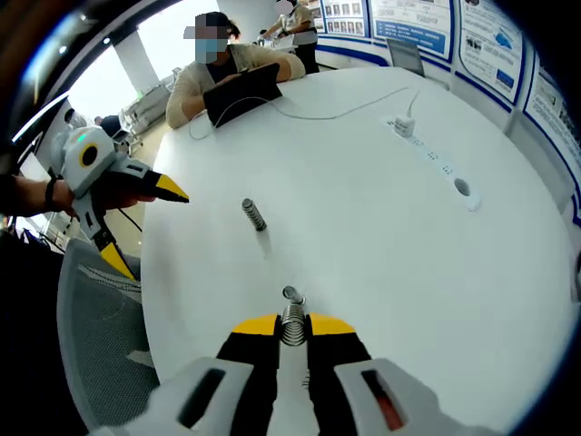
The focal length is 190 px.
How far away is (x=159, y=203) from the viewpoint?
0.336 meters

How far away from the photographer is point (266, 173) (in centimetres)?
31.7

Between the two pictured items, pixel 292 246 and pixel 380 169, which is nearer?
pixel 292 246

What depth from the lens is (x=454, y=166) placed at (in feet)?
0.870

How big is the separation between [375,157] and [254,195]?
0.217m

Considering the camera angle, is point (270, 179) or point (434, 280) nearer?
point (434, 280)

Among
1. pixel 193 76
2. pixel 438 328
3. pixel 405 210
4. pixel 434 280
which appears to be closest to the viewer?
pixel 438 328

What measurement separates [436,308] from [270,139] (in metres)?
0.409

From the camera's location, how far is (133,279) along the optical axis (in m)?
0.256

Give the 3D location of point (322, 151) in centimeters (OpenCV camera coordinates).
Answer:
(5.1, -13.3, 32.4)

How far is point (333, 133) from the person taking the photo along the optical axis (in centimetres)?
34.9

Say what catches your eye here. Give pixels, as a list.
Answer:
- spring [290,319]

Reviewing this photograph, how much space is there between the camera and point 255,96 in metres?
0.458

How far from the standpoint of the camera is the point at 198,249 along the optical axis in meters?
0.262

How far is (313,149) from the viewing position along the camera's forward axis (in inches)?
13.02

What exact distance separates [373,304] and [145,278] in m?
0.354

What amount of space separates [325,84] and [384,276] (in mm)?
609

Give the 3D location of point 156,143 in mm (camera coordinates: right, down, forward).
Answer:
(-2217, -1325, 2277)
